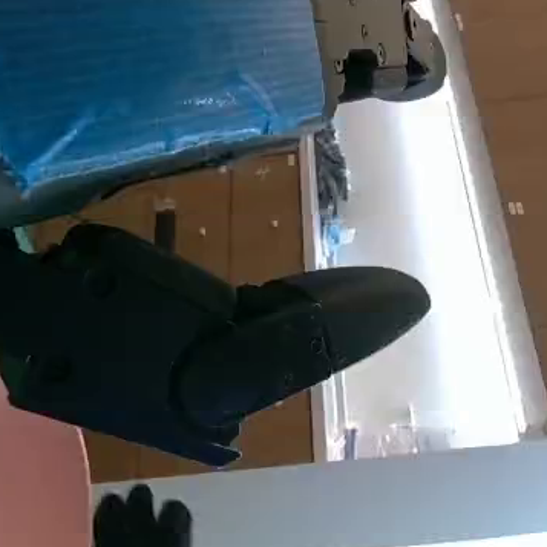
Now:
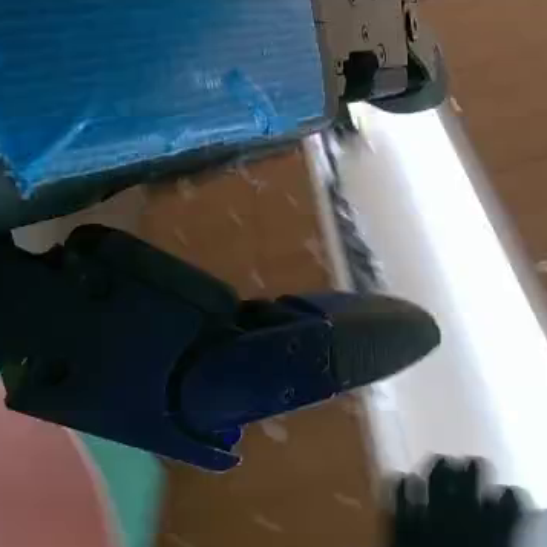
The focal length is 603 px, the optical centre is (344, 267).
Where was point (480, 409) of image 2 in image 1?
[422, 336]
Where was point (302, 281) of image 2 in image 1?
[268, 178]
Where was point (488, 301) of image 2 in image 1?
[450, 231]
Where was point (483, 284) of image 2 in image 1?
[449, 214]
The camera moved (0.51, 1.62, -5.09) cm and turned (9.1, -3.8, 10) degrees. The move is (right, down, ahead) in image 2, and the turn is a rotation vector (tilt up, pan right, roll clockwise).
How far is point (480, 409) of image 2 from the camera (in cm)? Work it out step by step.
Same point in image 1: (422, 336)
Lens distortion: small
Without the rotation = (422, 336) rotated by (-9.1, 3.8, -10) degrees = (486, 418)
Parallax in y = 418 - 409 = 9 px, too small to triangulate
Depth ≈ 216.3 cm
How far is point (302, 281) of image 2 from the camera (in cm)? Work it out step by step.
Same point in image 1: (268, 178)
Lens distortion: small
Without the rotation = (268, 178) rotated by (-9.1, 3.8, -10) degrees = (303, 285)
Parallax in y = 285 - 281 = 4 px, too small to triangulate
Depth ≈ 231.0 cm
